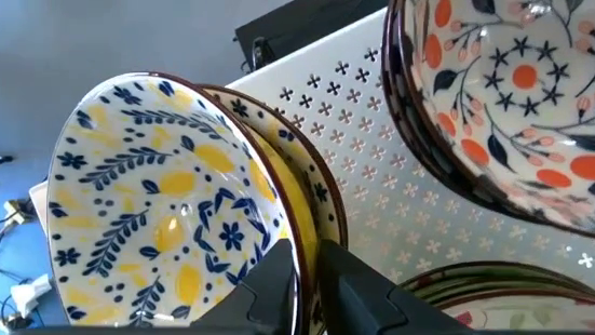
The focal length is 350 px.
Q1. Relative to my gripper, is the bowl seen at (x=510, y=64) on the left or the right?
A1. Right

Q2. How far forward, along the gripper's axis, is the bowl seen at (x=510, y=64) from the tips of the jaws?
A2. Around 4.9 cm

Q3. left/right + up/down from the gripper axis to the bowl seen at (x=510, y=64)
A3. Right by 8.0 cm / up by 5.8 cm

